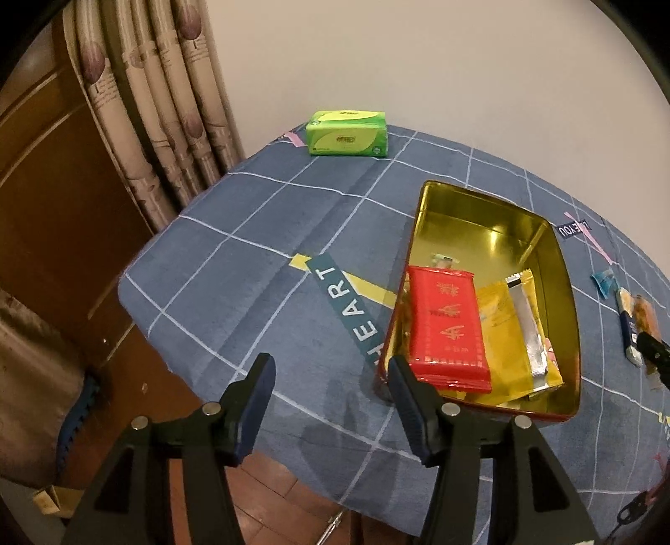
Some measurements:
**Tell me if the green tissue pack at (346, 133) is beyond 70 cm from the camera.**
no

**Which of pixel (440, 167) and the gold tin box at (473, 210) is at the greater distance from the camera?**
pixel (440, 167)

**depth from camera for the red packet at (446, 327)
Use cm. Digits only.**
15.8

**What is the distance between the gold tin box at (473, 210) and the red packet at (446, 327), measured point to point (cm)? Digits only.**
19.4

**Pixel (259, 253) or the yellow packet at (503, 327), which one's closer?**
yellow packet at (503, 327)

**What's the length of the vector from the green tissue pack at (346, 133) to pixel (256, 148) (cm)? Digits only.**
53.0

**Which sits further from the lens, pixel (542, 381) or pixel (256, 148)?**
pixel (256, 148)

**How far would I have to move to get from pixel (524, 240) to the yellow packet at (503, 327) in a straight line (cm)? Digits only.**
18.9

